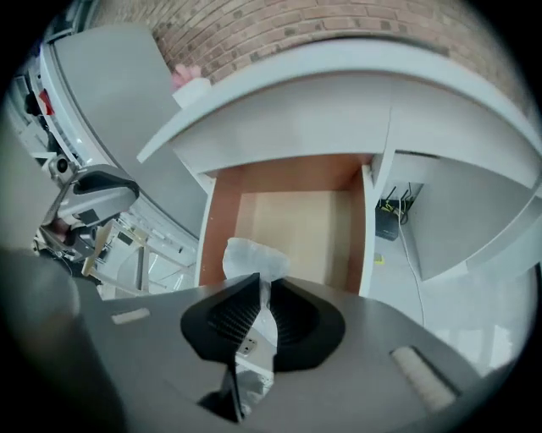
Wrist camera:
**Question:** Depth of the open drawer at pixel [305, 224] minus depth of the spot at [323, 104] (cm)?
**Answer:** 17.5 cm.

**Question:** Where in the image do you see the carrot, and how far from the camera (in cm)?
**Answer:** I can't answer that: there isn't a carrot in the photo.

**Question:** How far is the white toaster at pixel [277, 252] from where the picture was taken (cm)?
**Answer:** I don't see any white toaster in this image.

